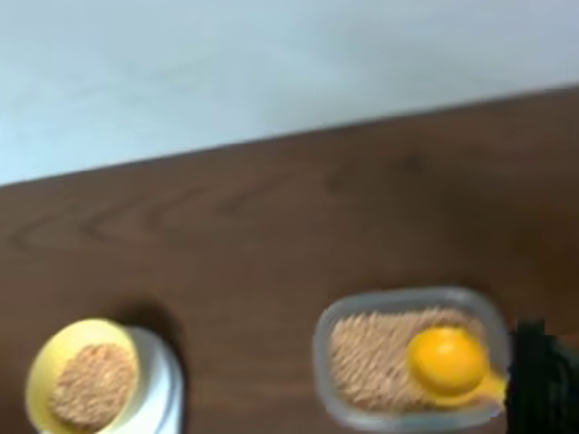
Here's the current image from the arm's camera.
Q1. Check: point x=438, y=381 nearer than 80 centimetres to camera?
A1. yep

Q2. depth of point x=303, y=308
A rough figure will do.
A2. The depth of point x=303, y=308 is 62 centimetres.

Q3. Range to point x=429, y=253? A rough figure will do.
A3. Relative to the camera, point x=429, y=253 sits at a depth of 63 centimetres.

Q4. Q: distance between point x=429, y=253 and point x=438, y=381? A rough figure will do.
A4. The 3D distance between point x=429, y=253 and point x=438, y=381 comes to 17 centimetres.

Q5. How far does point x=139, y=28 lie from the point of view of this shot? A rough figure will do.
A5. Point x=139, y=28 lies at roughly 59 centimetres from the camera.

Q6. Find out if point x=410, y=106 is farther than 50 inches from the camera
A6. nope

